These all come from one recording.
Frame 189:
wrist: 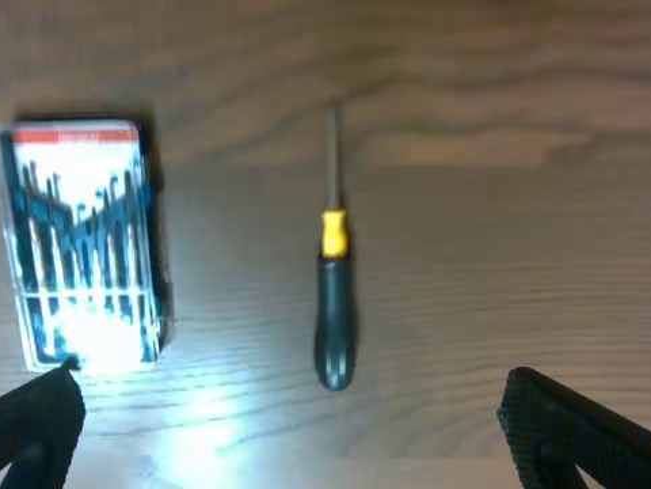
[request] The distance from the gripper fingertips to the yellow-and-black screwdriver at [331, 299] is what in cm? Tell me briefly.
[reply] 14.1 centimetres, roughly.
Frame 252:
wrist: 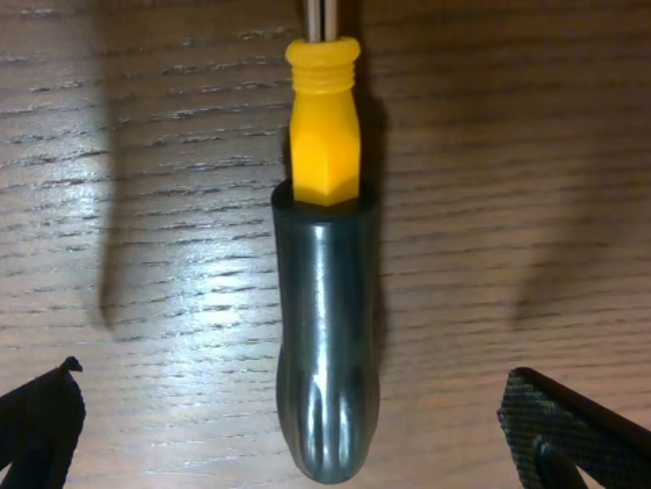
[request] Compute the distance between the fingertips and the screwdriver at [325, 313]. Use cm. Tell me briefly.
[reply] 2.8 centimetres, roughly.
